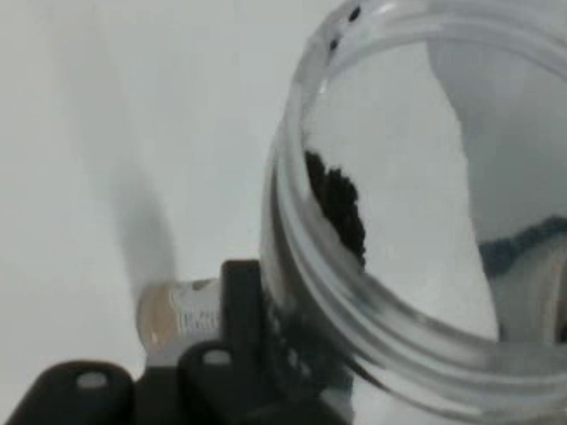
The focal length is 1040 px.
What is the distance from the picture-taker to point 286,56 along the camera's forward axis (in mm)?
608

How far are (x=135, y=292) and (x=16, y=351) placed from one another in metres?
0.075

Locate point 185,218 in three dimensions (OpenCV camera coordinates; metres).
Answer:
(-0.048, 0.003, 0.507)

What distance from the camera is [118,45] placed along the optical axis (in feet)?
1.585

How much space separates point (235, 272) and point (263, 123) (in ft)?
1.320

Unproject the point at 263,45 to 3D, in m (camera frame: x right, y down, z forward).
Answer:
(-0.011, -0.095, 0.590)

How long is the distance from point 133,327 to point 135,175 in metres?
0.070

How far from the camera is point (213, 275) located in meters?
0.519

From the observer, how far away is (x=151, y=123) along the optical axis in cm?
49.4

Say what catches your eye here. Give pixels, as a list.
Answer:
- jar (493, 209)

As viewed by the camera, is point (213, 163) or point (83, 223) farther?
point (213, 163)

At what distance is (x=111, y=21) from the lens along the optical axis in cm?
48.1

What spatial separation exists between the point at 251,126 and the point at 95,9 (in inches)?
4.95

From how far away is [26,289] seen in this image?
416mm

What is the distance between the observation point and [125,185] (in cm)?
47.3

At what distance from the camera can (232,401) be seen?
5.18 inches

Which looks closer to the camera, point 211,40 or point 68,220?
point 68,220

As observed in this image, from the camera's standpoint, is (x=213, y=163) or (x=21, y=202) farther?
(x=213, y=163)
